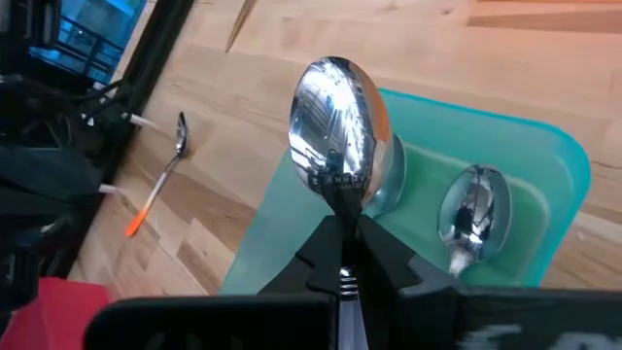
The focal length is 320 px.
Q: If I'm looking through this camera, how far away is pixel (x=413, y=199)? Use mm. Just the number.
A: 195
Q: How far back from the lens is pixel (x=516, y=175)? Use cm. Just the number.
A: 17
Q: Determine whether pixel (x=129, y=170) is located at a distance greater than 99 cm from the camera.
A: No.
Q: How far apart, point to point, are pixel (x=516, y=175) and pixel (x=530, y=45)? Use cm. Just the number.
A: 8
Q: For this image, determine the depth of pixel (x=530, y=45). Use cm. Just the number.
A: 18
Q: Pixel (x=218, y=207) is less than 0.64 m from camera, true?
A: Yes.
